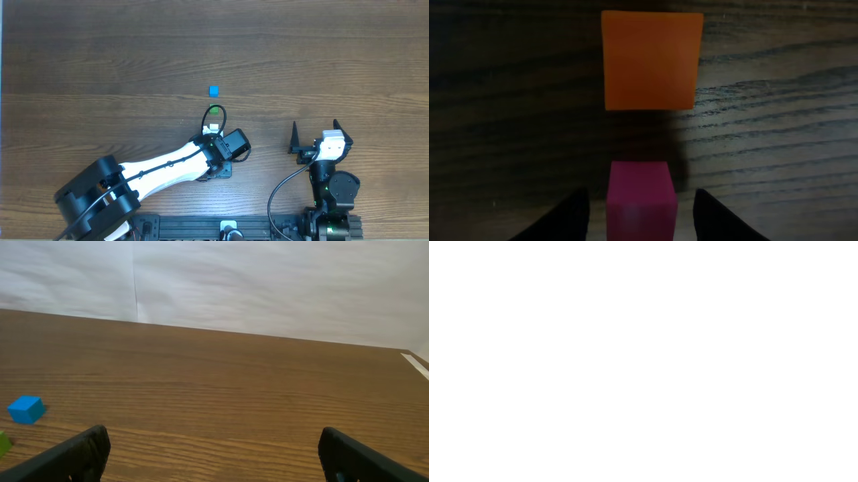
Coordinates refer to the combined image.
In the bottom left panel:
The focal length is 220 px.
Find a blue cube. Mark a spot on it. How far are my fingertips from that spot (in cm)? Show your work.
Where the fingertips would meet: pixel (214, 431), depth ≈ 9.9 cm
Blue cube: pixel (28, 408), depth ≈ 29.3 cm
Ahead = object depth - fingertip depth = 29.3 - 9.9 = 19.4 cm
Right of the fingertips ≈ -25.0 cm
Down from the fingertips ≈ 2.9 cm
Straight-line distance = sqrt(ahead^2 + right^2 + down^2) = sqrt(19.4^2 + (-25.0)^2 + 2.9^2) = 31.8 cm
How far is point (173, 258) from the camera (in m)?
0.54
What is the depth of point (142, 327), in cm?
60.9
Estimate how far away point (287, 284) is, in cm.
56.6
